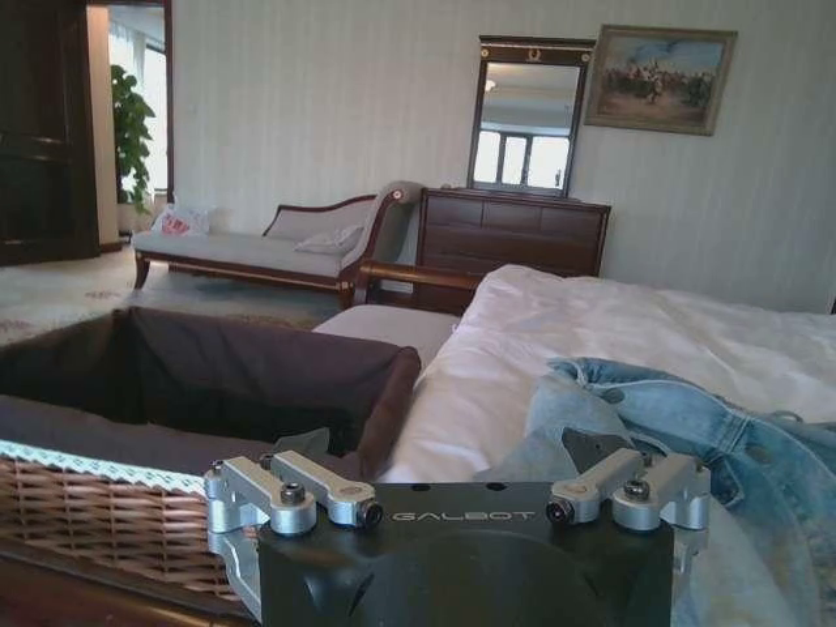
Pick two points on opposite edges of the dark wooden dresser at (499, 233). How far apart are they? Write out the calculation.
Actual span ≈ 113.3 cm
Endpoints: (420, 226), (602, 243)
Apparent span = √((602 − 420)² + (243 − 226)²) = 183 px
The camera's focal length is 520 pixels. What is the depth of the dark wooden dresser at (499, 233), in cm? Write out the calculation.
Distance = focal length × actual span ÷ apparent span = 520 × 113.3 ÷ 183 = 321.9 cm
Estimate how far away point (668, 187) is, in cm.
341.7
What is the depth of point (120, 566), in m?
0.452
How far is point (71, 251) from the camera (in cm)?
411.1
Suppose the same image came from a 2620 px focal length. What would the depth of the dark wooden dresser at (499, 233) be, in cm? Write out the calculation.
Distance = focal length × actual span ÷ apparent span = 2620 × 113.3 ÷ 183 = 1622.1 cm
